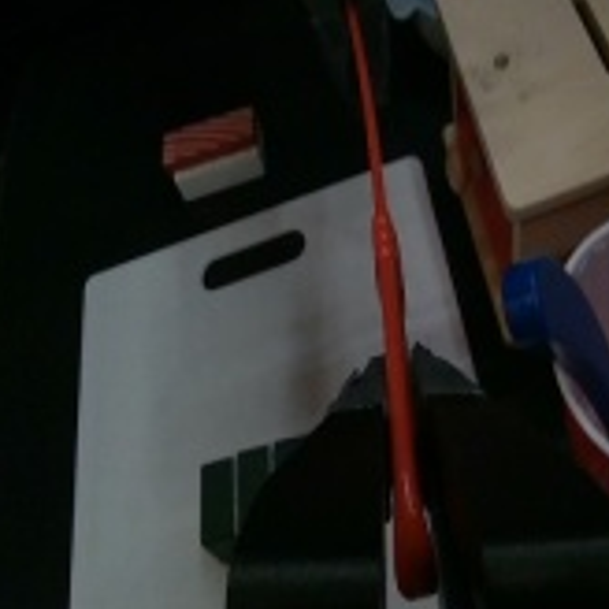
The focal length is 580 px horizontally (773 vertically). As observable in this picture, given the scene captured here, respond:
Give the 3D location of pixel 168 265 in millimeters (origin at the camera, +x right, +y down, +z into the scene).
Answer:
(-94, -20, 421)

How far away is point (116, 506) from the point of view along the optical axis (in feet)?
1.17

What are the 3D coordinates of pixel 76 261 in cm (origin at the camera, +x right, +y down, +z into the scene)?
(-17.2, -2.4, 46.2)

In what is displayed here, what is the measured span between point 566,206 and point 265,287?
0.20m

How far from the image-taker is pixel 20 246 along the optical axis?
1.588ft

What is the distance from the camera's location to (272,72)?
1.605 ft

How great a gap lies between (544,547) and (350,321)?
297 mm

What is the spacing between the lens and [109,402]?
0.39m

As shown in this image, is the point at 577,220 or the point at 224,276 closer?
the point at 577,220

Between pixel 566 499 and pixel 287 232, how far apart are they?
34.4cm

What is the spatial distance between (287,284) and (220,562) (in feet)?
0.46

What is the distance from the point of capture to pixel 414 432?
107mm

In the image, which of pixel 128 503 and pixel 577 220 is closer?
pixel 577 220

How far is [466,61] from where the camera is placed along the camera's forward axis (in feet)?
0.97

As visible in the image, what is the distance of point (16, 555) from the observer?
14.65 inches

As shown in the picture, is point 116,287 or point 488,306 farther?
point 116,287

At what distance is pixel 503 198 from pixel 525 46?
0.07m

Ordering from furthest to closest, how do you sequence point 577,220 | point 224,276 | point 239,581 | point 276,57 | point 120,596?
point 276,57 → point 224,276 → point 120,596 → point 577,220 → point 239,581

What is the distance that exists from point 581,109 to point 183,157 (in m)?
0.28

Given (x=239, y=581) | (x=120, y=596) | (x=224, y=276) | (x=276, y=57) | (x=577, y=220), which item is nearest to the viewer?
(x=239, y=581)

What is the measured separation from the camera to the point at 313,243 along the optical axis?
398 millimetres

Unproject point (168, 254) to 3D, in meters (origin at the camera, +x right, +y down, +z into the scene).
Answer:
(-0.095, -0.026, 0.425)

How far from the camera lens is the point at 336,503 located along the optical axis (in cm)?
8.4
